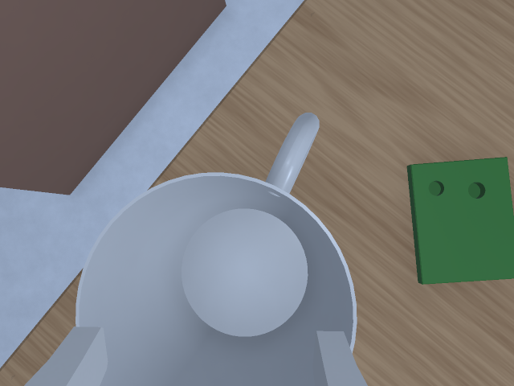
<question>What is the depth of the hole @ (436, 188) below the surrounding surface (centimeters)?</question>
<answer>0.5</answer>
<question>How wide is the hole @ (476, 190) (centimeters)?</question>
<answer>1.0</answer>
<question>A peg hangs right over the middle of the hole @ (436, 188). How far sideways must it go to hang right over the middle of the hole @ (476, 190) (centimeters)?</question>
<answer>2.3</answer>
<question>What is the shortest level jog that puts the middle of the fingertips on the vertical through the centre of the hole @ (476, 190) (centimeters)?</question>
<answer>13.7</answer>
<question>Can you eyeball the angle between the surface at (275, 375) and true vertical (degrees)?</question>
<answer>4</answer>
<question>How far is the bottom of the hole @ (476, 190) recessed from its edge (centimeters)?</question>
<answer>0.6</answer>
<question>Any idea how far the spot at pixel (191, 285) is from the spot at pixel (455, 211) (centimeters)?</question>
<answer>16.2</answer>
